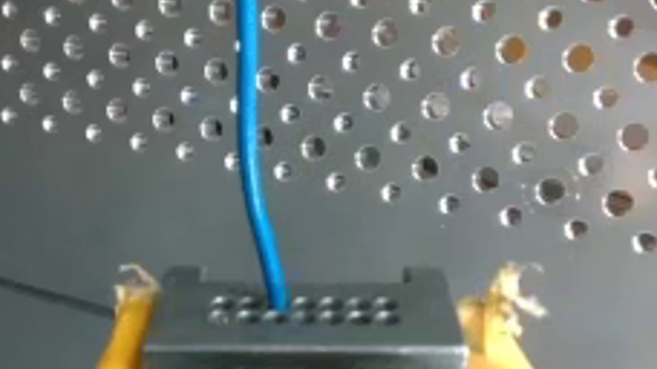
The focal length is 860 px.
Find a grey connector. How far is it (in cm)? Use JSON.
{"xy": [304, 327], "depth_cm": 11.9}
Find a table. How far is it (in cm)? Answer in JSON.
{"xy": [629, 131], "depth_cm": 25.7}
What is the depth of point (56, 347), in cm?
36.0
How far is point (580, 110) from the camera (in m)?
0.260
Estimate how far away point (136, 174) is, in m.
0.326
